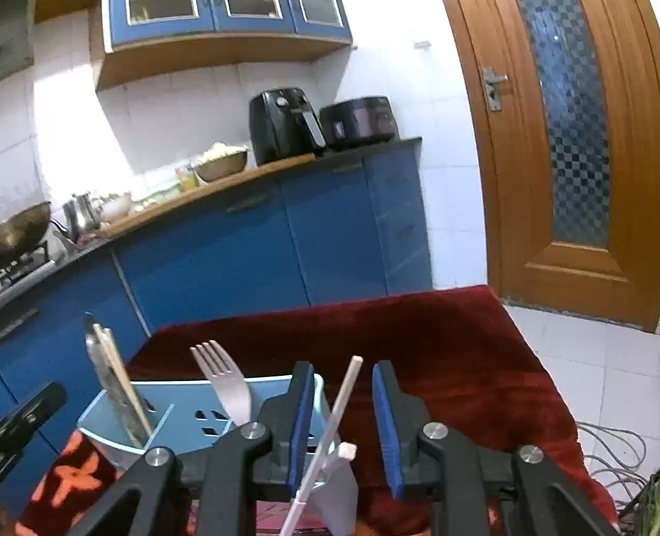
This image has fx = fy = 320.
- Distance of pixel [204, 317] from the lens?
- around 736mm
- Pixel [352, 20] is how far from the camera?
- around 1208mm
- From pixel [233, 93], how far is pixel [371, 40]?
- around 670mm
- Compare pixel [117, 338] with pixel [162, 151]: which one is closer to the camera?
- pixel [117, 338]
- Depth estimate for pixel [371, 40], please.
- around 1214mm
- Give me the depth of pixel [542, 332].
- around 1090mm
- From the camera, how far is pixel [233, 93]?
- around 1214mm
